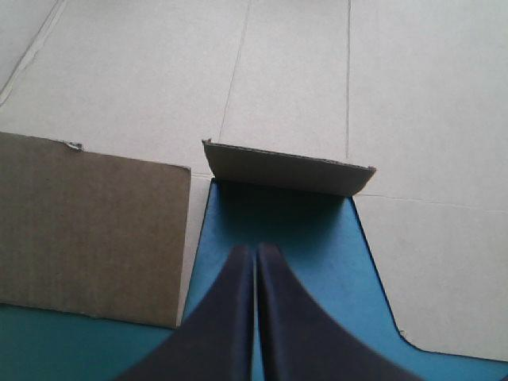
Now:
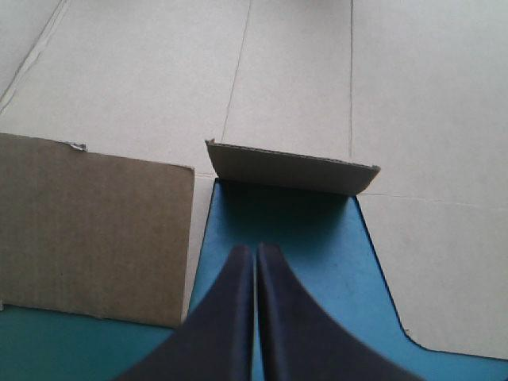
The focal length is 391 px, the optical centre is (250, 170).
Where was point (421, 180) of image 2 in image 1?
[417, 181]
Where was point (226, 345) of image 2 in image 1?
on the gripper
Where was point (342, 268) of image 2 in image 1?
[337, 269]
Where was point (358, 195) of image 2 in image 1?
[354, 196]
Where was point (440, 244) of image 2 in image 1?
[436, 245]
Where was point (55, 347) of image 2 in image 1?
[50, 346]
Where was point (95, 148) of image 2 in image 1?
[92, 147]
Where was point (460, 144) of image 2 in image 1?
[456, 146]
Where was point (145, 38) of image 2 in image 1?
[143, 38]
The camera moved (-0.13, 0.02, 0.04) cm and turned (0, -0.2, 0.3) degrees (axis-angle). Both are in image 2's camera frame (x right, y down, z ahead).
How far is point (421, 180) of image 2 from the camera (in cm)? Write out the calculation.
Same point in image 1: (417, 181)
Lens distortion: small
Corrected for the turn = (417, 181) rotated by (0, 0.2, -0.3) degrees = (419, 180)
Disparity in x = 419 − 421 = -2 px, too small to triangulate
Estimated depth ≈ 29.2 cm
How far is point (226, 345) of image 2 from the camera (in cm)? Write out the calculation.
Same point in image 1: it moves with the camera, so can't triangulate
Estimated depth ≈ 6.8 cm
